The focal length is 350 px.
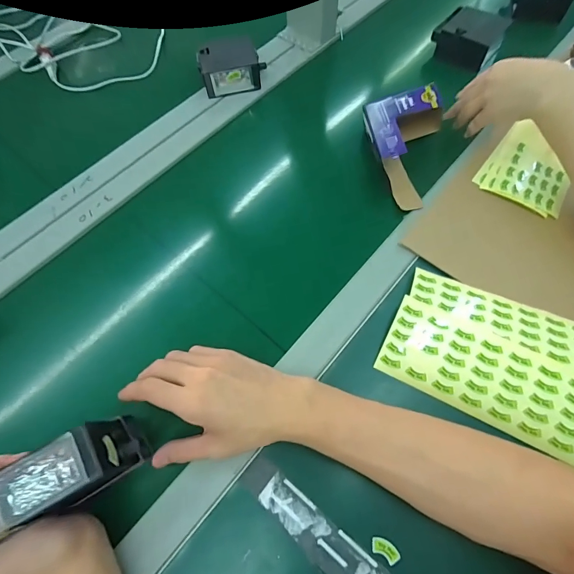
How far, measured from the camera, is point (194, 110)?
1.809 feet

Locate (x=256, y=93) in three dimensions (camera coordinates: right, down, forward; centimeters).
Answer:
(-4.9, -30.7, 55.8)

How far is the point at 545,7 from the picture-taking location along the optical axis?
614 millimetres

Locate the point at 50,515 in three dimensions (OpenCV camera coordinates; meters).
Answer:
(-0.173, 0.167, 0.258)

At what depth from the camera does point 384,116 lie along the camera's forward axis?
1.495ft

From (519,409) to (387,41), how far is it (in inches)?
68.95

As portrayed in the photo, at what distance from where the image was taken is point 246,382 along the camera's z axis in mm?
311

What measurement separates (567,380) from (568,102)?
28.1cm

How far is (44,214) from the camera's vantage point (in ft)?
1.52

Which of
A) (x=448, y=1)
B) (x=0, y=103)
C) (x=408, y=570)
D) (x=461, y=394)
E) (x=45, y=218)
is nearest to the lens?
(x=408, y=570)

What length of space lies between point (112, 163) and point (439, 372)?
50.4 centimetres

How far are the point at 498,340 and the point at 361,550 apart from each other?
8.93 inches

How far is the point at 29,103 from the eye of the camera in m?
0.60

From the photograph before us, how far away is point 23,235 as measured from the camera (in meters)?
0.45

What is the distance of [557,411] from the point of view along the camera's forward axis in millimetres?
317

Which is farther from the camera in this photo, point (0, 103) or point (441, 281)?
point (0, 103)

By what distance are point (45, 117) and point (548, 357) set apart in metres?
0.81

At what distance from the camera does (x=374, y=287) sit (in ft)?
1.29

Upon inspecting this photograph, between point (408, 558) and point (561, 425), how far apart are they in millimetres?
178

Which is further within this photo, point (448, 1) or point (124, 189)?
point (448, 1)

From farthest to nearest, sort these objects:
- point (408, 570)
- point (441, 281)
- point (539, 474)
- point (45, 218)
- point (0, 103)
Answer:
point (0, 103) → point (45, 218) → point (441, 281) → point (408, 570) → point (539, 474)

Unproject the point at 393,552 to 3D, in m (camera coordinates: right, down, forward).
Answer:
(0.088, 0.220, 0.293)
